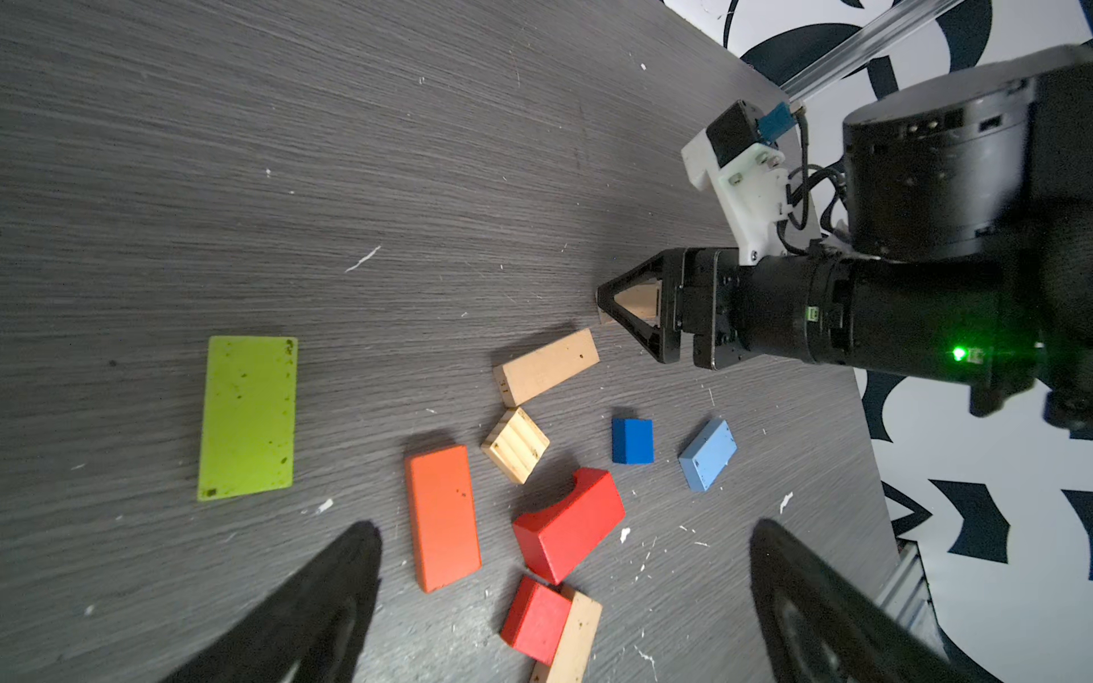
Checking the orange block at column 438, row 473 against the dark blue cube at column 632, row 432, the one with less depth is the orange block.
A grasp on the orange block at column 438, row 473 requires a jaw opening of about 3.1 cm.
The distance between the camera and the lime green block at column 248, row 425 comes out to 15.6 cm.
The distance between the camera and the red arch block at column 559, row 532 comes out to 21.2 cm.
